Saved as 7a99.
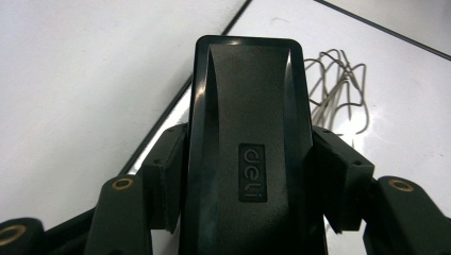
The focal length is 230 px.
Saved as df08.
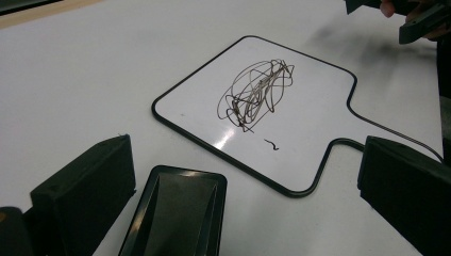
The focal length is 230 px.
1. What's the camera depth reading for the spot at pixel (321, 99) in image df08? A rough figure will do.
249 millimeters
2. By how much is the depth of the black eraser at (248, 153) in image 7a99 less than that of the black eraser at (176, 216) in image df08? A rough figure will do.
46 millimeters
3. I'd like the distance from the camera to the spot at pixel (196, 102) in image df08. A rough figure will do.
230 millimeters
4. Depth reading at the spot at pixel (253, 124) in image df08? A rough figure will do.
214 millimeters
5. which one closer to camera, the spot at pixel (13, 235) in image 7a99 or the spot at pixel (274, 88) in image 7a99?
The spot at pixel (13, 235) in image 7a99
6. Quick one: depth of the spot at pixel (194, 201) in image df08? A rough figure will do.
132 millimeters
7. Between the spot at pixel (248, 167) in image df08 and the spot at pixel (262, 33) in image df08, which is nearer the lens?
The spot at pixel (248, 167) in image df08
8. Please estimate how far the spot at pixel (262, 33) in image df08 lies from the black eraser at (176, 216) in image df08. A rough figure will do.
311 millimeters
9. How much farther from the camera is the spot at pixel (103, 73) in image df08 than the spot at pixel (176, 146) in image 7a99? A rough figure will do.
173 millimeters
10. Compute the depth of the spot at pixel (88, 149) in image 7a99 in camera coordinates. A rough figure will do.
116 millimeters
